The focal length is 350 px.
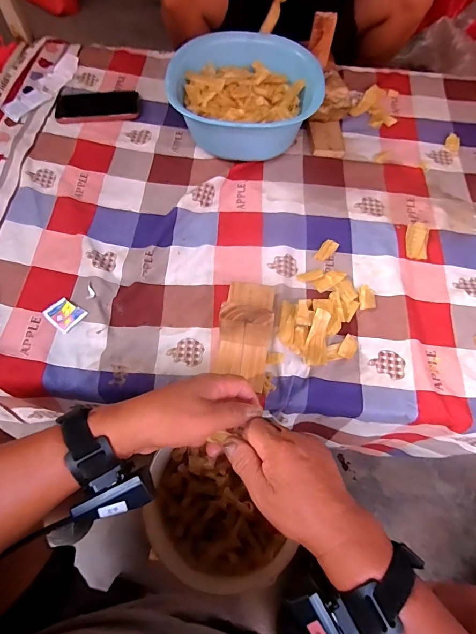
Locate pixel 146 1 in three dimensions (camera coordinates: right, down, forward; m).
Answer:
(-0.375, -1.295, 1.454)

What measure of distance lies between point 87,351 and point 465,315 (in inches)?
22.24

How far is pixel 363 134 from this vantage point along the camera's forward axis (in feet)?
2.299

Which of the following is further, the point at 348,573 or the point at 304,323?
the point at 304,323

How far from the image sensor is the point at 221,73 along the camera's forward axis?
2.126 feet

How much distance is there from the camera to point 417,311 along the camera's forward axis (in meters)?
0.543

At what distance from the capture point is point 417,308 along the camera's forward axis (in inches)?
21.48

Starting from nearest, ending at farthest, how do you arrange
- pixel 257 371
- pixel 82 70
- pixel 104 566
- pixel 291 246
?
pixel 257 371, pixel 291 246, pixel 104 566, pixel 82 70

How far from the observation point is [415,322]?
535mm

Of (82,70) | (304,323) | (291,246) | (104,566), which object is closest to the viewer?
(304,323)

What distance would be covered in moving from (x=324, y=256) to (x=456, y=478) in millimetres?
600

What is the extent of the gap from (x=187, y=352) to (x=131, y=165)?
0.382m

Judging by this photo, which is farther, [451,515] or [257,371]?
[451,515]

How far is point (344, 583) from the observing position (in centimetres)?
27.7

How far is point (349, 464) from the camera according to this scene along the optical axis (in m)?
0.788

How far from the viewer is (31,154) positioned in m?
0.656

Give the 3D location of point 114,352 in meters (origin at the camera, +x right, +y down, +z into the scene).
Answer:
(-0.174, 0.050, 0.502)

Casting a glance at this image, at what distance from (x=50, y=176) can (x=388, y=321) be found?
629 millimetres

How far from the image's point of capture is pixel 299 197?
63.1 cm

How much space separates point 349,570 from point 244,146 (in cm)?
62.6

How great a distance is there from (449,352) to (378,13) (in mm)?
811

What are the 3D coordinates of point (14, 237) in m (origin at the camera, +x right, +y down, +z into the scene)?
(-0.365, -0.130, 0.578)

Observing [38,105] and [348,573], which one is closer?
[348,573]
